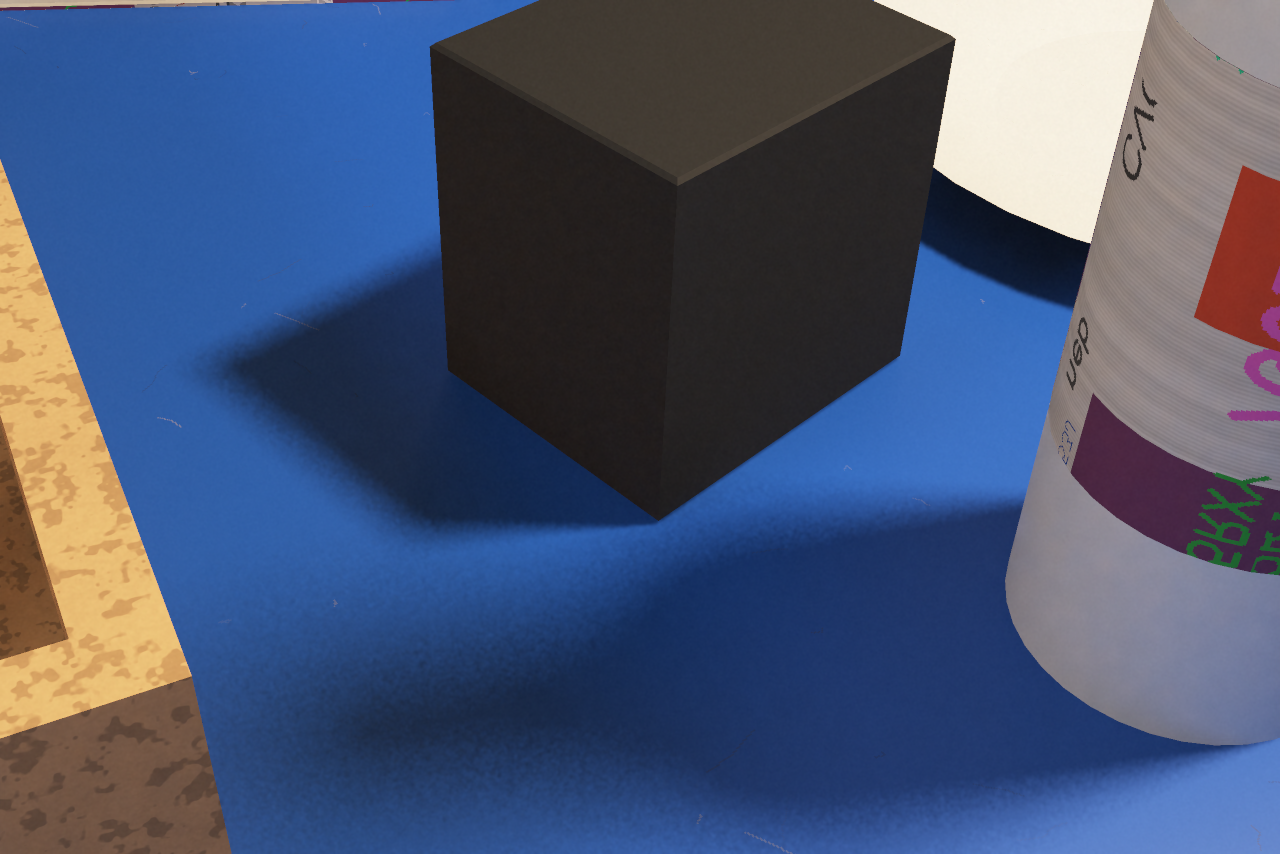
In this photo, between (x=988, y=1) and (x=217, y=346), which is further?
(x=988, y=1)

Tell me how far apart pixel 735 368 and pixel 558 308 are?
0.03 meters

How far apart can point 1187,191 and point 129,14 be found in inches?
12.67

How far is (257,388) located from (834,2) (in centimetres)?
13.5

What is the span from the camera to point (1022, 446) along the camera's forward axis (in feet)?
1.05

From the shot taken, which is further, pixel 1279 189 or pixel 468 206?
pixel 468 206

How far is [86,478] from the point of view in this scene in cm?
19.7

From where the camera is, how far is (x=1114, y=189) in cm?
23.3

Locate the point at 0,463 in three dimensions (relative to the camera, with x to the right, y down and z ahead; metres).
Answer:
(-0.119, 0.007, 0.303)

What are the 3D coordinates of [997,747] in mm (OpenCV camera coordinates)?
(58, 52, 265)

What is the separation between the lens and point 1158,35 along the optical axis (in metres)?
0.22

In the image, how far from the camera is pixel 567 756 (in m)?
0.26

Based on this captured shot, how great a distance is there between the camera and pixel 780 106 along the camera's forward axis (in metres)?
0.27

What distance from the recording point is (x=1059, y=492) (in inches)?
10.27

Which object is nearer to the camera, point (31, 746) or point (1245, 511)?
point (31, 746)

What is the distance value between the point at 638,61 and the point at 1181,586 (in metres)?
0.12

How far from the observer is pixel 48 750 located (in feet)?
0.56

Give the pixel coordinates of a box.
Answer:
[681, 220]
